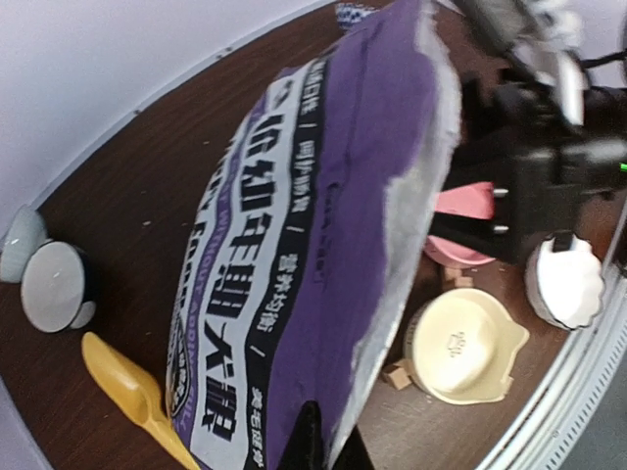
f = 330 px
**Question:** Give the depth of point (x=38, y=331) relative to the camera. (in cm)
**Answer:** Roughly 33.6 cm.

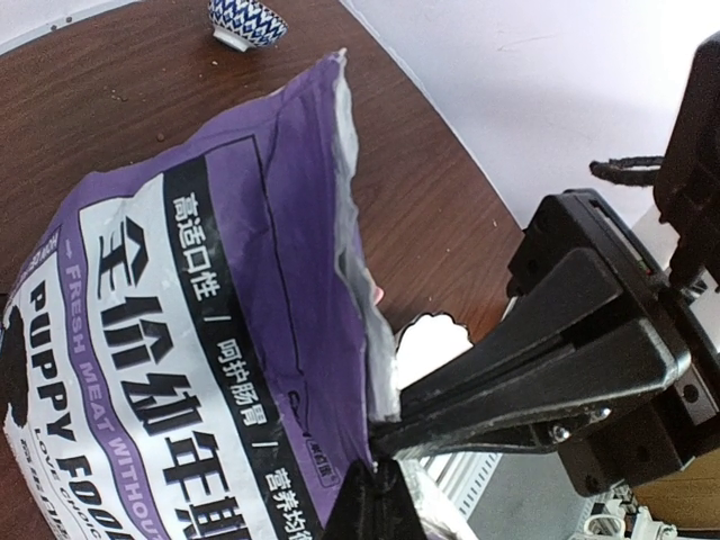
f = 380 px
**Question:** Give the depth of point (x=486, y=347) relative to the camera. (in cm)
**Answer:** Roughly 9.0 cm.

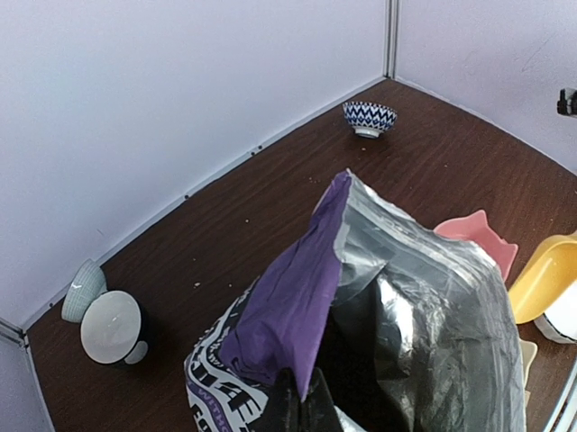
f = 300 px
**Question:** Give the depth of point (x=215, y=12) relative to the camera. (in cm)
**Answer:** Roughly 41.6 cm.

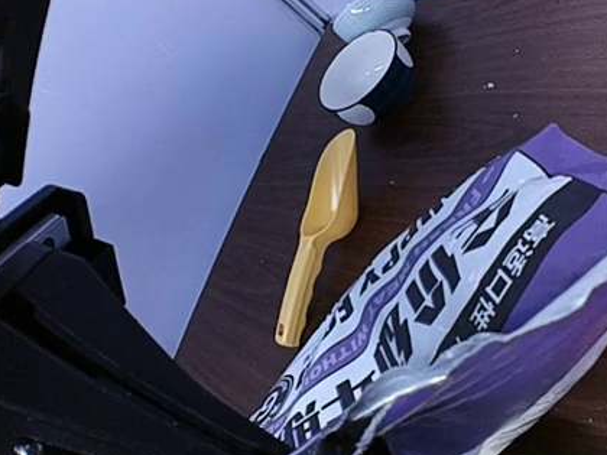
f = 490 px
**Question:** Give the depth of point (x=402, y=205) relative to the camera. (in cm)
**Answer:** Roughly 47.1 cm.

